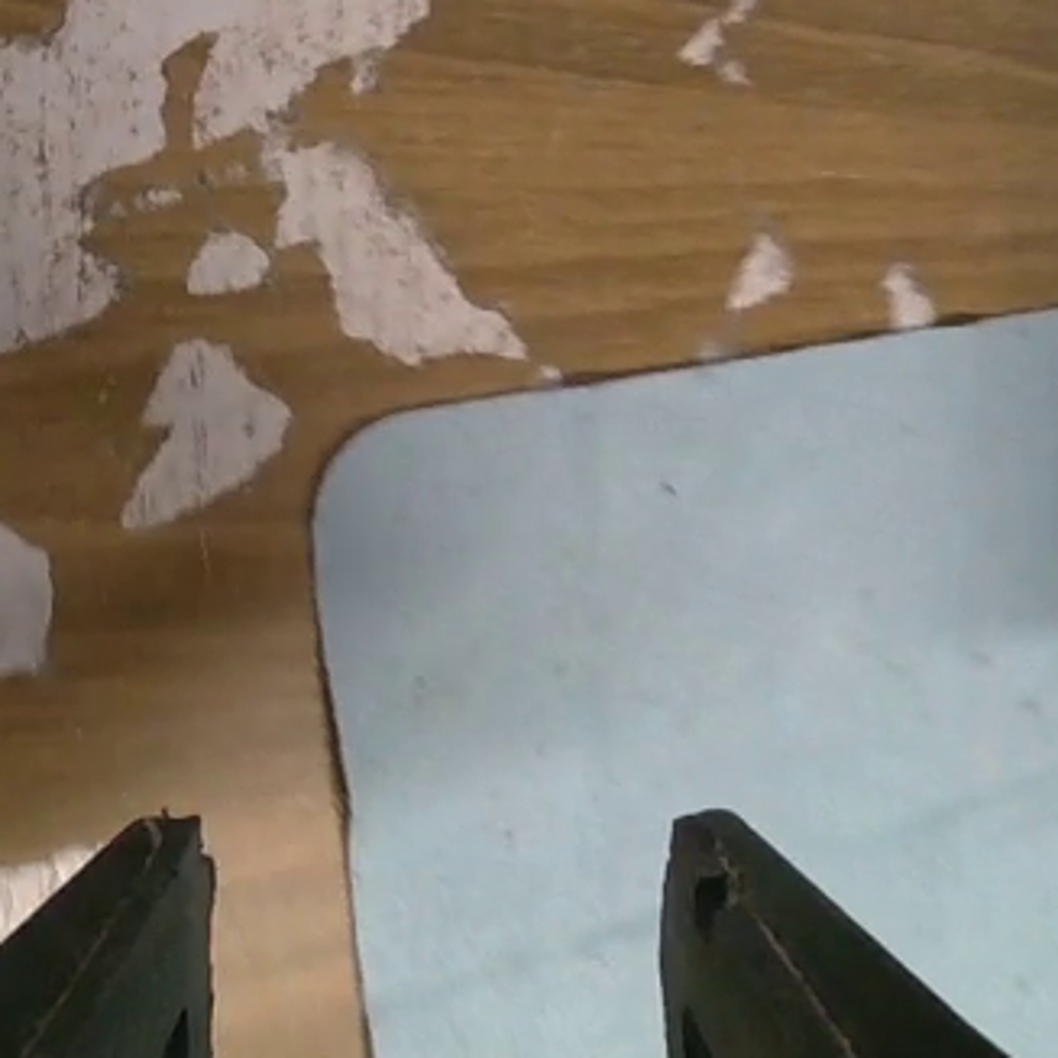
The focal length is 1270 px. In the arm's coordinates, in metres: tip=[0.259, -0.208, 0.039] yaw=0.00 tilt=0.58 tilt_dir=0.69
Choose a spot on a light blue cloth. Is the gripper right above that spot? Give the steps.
Light blue cloth: pixel (881, 593)
Going straight down, the gripper lands at: (288, 769)
Offset right in the picture ≈ 0.078 m
Offset up in the picture ≈ 0.009 m
Picture right, in the arm's axes = (cos(yaw), sin(yaw)) = (cos(0.00), sin(0.00)) = (1.000, 0.000)
Picture up, in the arm's axes = (-sin(yaw), cos(yaw)) = (0.000, 1.000)
Move = offset right × picture right + offset up × picture up = 0.078 × (1.000, 0.000) + 0.009 × (0.000, 1.000) = (0.078, 0.009) m
New position = tip + move = (0.259, -0.208) + (0.078, 0.009) = (0.337, -0.199) m
Distance to move = √(0.078² + 0.009²) = 0.079 m
Lined up (within 0.02 m)? 0.079 ≥ 0.02, so no
